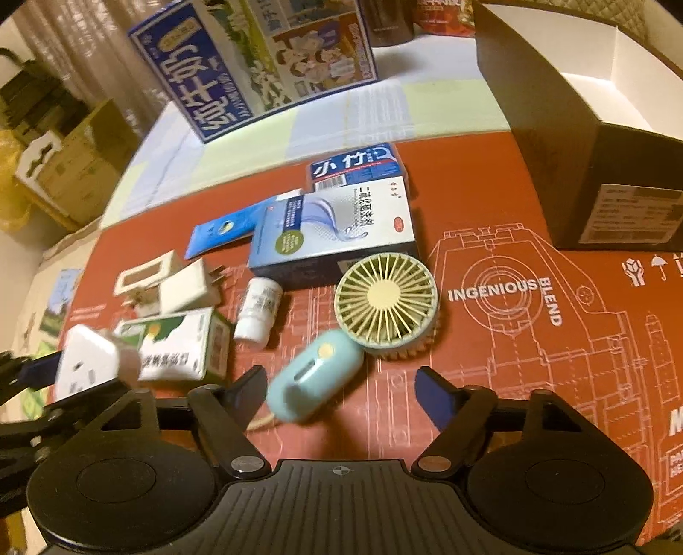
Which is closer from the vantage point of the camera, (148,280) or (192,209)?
(148,280)

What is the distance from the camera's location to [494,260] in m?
0.216

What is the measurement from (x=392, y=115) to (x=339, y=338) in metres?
0.279

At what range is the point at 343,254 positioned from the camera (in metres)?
0.210

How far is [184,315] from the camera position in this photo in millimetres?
229

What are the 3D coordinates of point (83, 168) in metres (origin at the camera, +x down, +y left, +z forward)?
(-0.469, 0.949, 0.836)

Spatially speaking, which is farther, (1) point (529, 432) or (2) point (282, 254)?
(2) point (282, 254)

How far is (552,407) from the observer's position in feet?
0.234

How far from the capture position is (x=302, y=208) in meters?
0.236

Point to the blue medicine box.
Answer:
(337, 233)

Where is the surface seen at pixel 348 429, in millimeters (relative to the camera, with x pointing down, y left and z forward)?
(84, -6, 189)

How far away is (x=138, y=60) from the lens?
102.8 centimetres

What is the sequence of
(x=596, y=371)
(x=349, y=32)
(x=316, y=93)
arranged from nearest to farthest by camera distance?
1. (x=596, y=371)
2. (x=349, y=32)
3. (x=316, y=93)

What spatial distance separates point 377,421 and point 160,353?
16.8cm

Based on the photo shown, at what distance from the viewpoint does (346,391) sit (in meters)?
0.201

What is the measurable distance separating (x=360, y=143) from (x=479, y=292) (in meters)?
0.205

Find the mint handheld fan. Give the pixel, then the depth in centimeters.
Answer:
(342, 354), 18.3 centimeters

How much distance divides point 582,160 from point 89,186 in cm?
139.0

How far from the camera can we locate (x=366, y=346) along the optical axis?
0.183 metres
